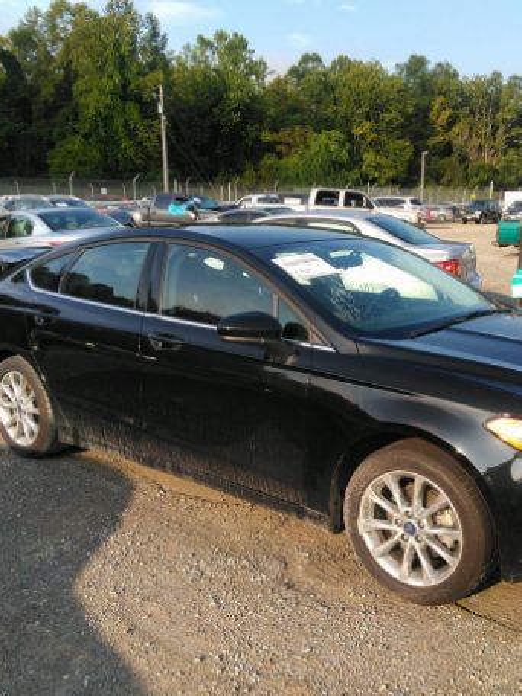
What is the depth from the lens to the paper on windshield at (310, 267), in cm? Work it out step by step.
Edge pixels: (272, 260), (340, 270)
Real size parallel to the image plane ≈ 35.7 cm
Size in the image = sqrt((340 - 272)^2 + (270 - 260)^2) = 69 px
Focal length ≈ 730 px
Distance = focal length * real size / size in the image = 730 * 35.7 / 69 = 377.7 cm
